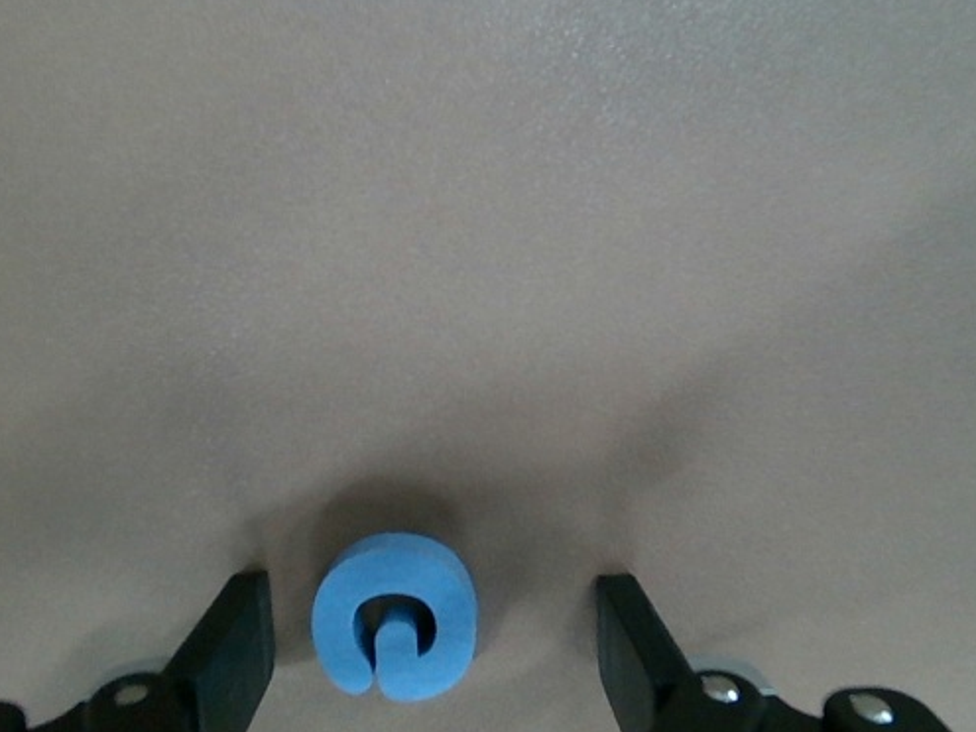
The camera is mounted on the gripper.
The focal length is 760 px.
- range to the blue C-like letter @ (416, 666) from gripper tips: 2 cm
